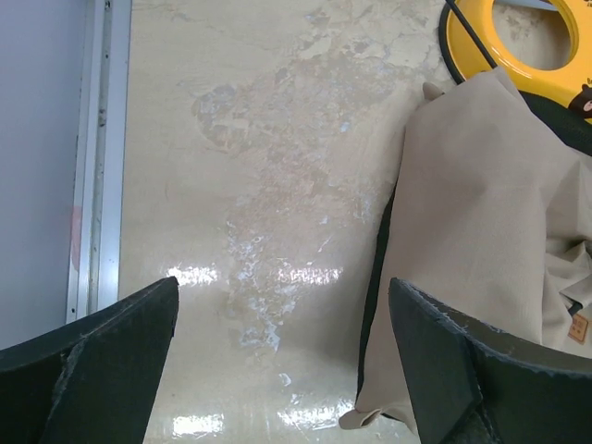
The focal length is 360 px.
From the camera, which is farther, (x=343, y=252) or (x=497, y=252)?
(x=343, y=252)

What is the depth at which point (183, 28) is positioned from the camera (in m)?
0.417

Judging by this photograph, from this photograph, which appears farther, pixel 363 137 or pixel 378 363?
pixel 363 137

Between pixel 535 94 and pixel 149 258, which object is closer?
pixel 149 258

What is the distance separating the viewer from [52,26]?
0.350 meters

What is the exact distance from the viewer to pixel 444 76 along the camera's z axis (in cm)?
47.7

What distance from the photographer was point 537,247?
0.278 meters

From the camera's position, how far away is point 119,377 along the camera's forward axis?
0.099 metres

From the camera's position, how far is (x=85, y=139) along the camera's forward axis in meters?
0.393

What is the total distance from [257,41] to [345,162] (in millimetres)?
181

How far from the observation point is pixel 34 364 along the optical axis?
0.224ft

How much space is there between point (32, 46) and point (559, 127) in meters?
0.576

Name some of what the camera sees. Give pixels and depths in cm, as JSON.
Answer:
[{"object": "tent", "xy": [472, 231], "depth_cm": 29.6}, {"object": "bare table", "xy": [259, 140], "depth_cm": 41.2}]

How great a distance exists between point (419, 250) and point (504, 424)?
0.876 ft

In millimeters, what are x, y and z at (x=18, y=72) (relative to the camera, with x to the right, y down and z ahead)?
(-236, -127, 297)

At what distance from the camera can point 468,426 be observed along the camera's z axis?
0.079 m

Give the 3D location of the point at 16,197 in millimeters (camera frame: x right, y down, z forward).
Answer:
(-232, -22, 289)

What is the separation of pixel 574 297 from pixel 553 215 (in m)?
0.090
